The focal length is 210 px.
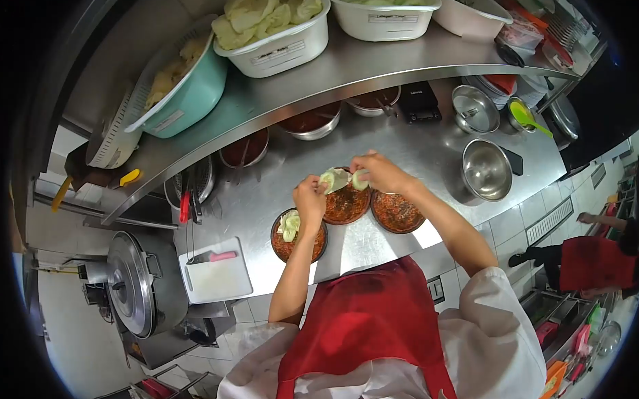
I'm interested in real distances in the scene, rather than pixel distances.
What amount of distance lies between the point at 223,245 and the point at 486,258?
2.477ft

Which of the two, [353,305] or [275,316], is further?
[275,316]

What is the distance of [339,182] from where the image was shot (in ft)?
2.029

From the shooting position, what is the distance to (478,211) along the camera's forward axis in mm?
540

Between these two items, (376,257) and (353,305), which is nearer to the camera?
(353,305)

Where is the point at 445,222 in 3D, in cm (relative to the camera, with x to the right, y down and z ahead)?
(22.9, 4.2, 33.2)

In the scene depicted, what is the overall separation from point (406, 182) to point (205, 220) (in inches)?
27.54

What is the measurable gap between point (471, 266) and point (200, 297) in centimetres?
89.5

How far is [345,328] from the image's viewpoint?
0.823ft

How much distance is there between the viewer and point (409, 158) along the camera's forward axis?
0.622 m

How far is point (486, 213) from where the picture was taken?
52.9cm

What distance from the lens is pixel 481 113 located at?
56.0 cm

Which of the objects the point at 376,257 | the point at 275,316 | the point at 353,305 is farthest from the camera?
the point at 376,257

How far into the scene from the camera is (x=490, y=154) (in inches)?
18.97

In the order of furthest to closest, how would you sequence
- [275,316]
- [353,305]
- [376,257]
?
[376,257] → [275,316] → [353,305]

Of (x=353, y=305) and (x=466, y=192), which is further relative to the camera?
(x=466, y=192)

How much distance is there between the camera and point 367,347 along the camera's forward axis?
198 millimetres

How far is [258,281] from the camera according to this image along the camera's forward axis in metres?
0.632

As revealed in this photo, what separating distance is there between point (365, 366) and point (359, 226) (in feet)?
1.475

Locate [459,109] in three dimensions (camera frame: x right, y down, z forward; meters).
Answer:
(0.476, -0.317, 0.558)

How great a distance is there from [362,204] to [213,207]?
1.765 ft

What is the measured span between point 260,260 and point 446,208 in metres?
0.554

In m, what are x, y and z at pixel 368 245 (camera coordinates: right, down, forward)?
(0.142, 0.134, 0.585)
